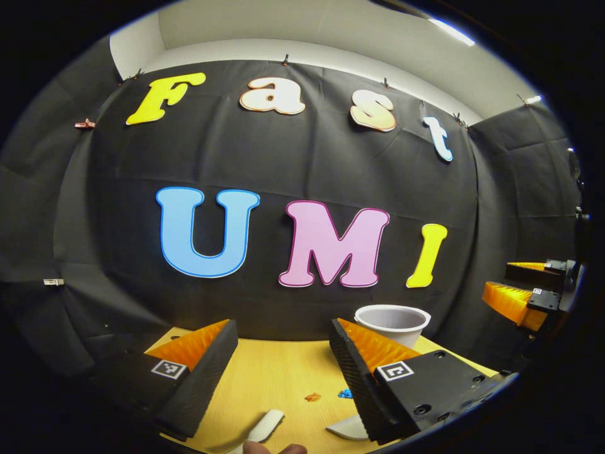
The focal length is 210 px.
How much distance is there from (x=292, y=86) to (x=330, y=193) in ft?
1.499

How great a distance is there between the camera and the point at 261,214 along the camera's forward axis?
0.569 metres

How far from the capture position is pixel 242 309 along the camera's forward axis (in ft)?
1.952

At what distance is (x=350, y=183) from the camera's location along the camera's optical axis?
604 mm

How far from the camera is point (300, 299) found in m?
0.626

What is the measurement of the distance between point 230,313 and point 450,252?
0.921 metres

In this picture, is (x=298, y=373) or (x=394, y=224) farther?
(x=394, y=224)

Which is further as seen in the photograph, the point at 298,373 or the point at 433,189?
the point at 433,189

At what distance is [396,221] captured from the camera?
65.2 centimetres

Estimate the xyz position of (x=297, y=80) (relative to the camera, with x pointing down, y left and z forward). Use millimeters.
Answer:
(-594, 0, 541)

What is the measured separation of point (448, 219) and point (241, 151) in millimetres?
837

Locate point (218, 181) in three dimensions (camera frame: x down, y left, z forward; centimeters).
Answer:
(-14.9, 23.5, 52.5)

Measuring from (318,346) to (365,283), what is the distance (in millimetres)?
333

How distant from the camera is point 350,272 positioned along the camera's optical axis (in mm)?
637

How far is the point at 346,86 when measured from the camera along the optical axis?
0.587 meters

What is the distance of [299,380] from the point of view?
1.418 ft

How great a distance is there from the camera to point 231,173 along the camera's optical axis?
530 mm

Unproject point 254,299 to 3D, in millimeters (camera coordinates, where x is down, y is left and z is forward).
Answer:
(268, 151, 599)

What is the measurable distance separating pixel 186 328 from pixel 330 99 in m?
1.070

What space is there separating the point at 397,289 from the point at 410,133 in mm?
684
